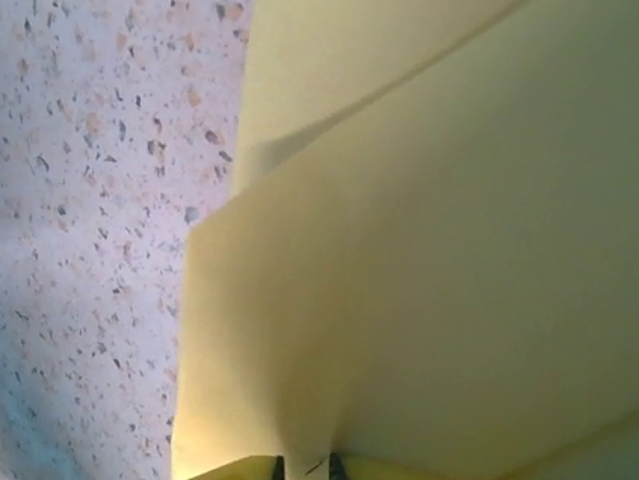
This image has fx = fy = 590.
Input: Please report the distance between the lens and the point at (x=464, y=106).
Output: I'd estimate 6.3cm.
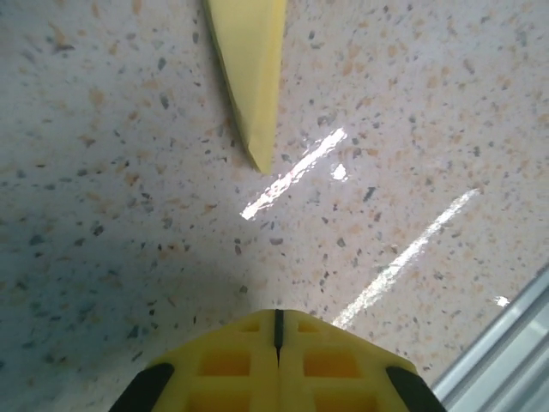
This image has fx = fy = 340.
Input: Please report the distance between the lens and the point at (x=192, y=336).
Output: I'd estimate 9.6cm.
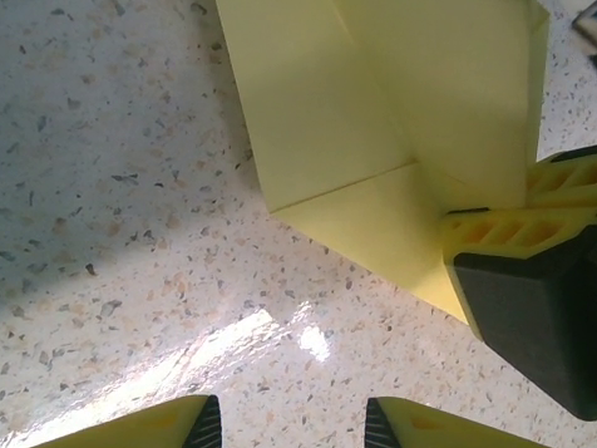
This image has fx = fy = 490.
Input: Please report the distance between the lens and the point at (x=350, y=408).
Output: I'd estimate 18.0cm.
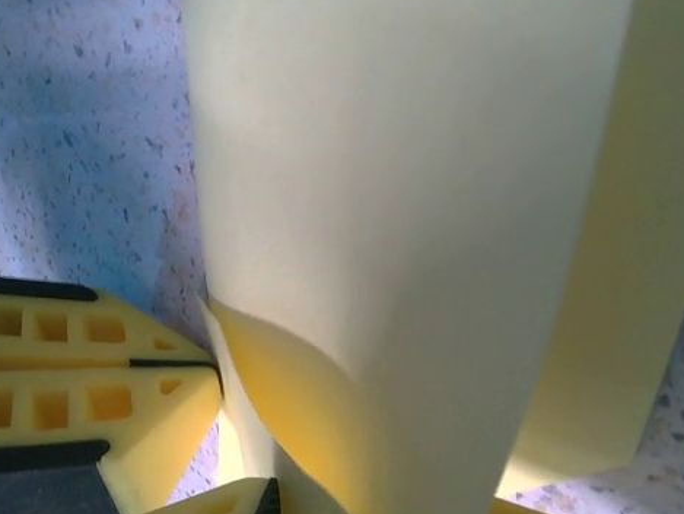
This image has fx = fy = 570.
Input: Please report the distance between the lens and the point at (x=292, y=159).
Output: I'd estimate 9.8cm.
